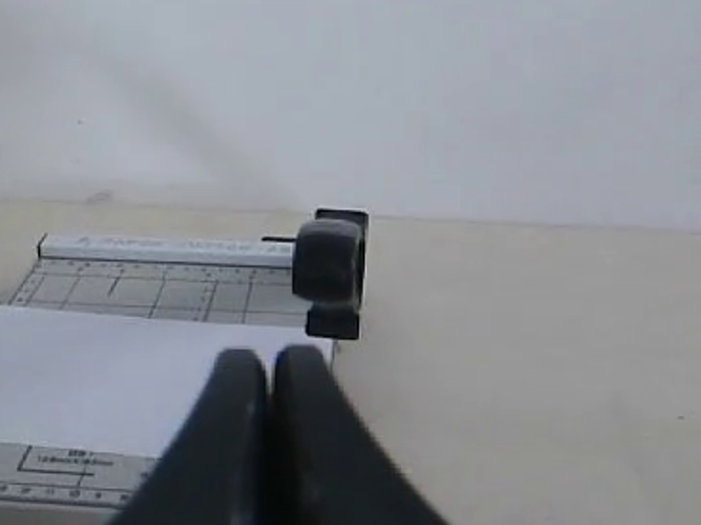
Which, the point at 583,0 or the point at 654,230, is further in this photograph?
the point at 654,230

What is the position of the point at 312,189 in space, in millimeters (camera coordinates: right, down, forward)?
(-28, -54, 701)

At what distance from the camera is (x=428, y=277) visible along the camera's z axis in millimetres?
633

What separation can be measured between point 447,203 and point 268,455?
1.997 ft

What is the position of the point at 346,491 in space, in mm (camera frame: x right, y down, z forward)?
(0, 20, 86)

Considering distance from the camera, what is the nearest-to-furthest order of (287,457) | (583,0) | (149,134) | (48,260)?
(287,457) → (48,260) → (583,0) → (149,134)

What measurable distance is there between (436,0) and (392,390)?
266 millimetres

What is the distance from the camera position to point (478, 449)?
484mm

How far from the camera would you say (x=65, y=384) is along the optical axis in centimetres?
45.2

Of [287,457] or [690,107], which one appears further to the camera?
[690,107]

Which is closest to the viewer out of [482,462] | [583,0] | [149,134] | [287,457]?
[287,457]

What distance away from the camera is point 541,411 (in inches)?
20.20

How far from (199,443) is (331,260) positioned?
17.0 centimetres

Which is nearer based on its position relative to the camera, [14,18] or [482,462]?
[482,462]

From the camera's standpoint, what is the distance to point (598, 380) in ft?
1.77

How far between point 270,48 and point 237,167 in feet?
0.32

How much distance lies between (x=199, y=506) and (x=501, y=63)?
0.59 metres

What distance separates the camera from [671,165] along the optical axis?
67.5 cm

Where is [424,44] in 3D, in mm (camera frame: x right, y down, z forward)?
(51, -149, 640)

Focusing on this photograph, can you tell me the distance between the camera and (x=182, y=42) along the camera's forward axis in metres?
0.65

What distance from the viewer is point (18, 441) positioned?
16.37 inches

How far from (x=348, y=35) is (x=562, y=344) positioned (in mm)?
247

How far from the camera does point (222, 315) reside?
51.1 centimetres
